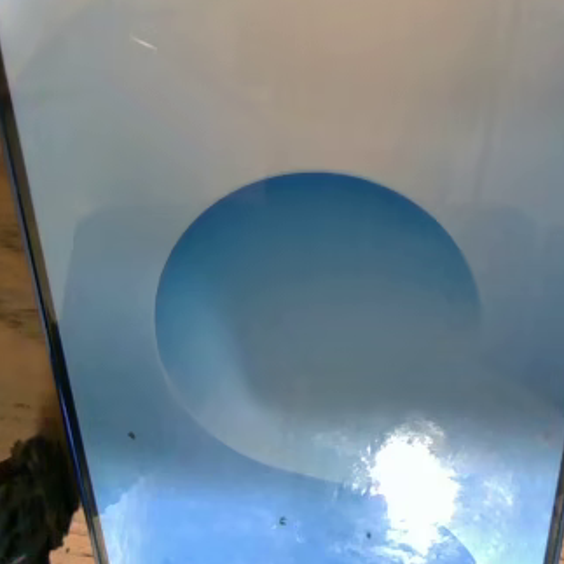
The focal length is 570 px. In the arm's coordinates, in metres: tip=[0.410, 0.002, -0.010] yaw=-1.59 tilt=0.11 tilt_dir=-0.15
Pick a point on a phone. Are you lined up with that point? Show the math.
Phone: at (318, 147)
Going straight down, the gripper lands at: (323, 486)
Offset right in the picture ≈ 0.000 m
Offset up in the picture ≈ 0.057 m
Picture right, in the arm's axes = (cos(yaw), sin(yaw)) = (cos(-1.59), sin(-1.59)) = (-0.019, -1.000)
Picture up, in the arm's axes = (-sin(yaw), cos(yaw)) = (1.000, -0.019)
Move = offset right × picture right + offset up × picture up = 0.000 × (-0.019, -1.000) + 0.057 × (1.000, -0.019) = (0.057, -0.001) m
Goal = tip + move = (0.410, 0.002) + (0.057, -0.001) = (0.467, 0.001) m
Distance to move = √(0.057² + (-0.001)²) = 0.057 m
Lined up (within 0.02 m)? 0.057 ≥ 0.02, so no
